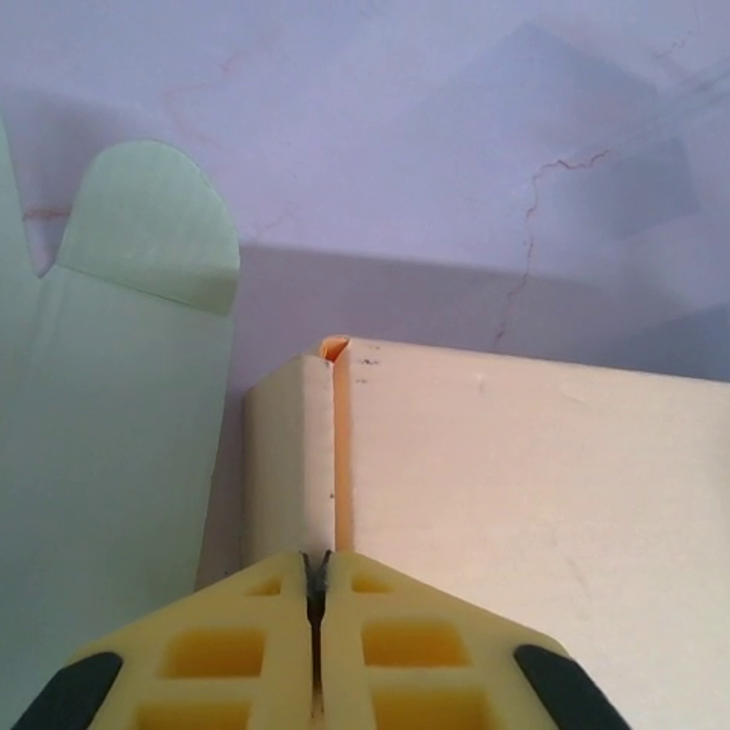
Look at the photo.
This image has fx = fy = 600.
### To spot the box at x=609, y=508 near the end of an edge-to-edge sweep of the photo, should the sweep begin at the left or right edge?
left

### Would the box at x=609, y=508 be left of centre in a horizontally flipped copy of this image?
yes

